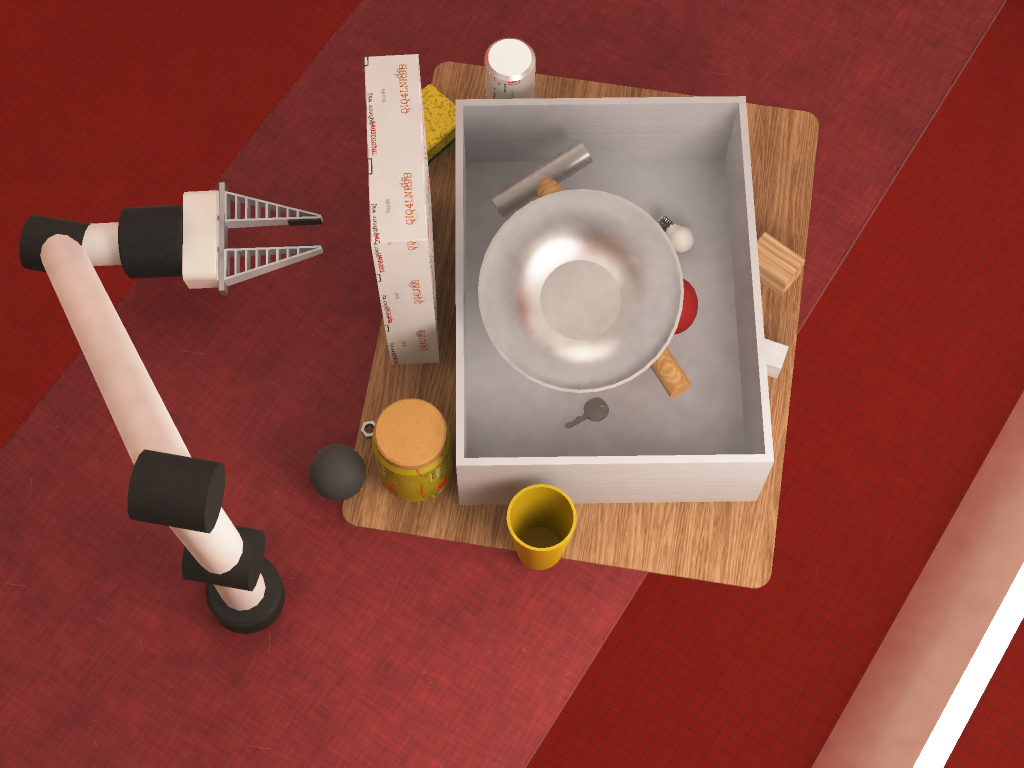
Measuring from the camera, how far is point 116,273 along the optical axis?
2618mm

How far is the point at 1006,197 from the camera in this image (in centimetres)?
267.3

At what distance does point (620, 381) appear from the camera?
158.9 centimetres

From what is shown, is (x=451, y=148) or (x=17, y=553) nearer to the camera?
(x=17, y=553)

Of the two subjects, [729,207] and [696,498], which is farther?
[729,207]

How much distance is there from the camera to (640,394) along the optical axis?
67.96 inches

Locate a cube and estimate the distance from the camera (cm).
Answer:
(774,357), 171.6 cm

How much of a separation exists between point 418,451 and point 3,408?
1162mm

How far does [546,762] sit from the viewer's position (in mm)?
2335

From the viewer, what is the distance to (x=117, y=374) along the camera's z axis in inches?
56.40

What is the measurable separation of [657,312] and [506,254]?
0.158m

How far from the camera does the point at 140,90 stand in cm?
274.3

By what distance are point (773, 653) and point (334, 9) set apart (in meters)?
1.285

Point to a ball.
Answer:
(337, 472)

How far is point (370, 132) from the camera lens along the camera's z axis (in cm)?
152.2

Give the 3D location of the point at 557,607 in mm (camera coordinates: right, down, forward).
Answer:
(45, 220, 1647)

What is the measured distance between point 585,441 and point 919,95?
563 millimetres

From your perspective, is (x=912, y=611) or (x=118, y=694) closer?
(x=118, y=694)

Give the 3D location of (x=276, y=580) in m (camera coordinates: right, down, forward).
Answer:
(-0.229, 0.191, 1.621)
